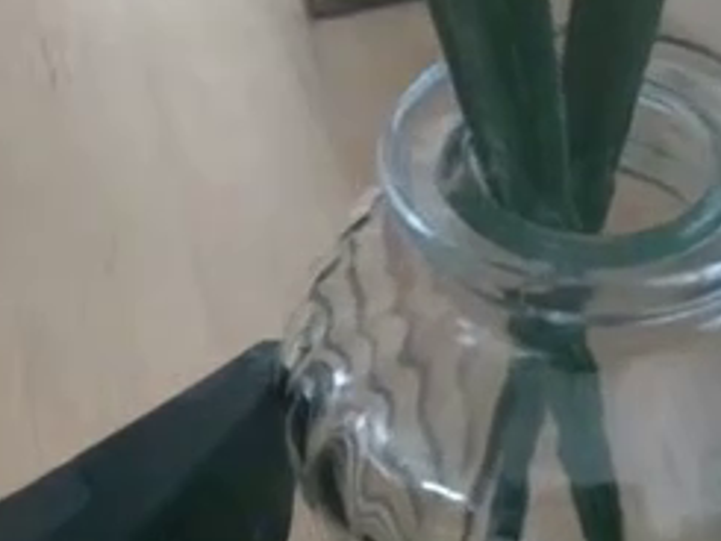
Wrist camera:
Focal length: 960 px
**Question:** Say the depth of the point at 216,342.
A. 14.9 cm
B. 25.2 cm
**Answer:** B

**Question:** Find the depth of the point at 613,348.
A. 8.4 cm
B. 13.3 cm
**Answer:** A

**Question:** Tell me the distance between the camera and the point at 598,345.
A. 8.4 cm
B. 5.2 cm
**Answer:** A

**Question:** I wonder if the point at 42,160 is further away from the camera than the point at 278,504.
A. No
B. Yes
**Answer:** B

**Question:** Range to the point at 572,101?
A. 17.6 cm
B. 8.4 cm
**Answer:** B

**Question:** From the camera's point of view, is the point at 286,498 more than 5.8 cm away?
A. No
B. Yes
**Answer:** B

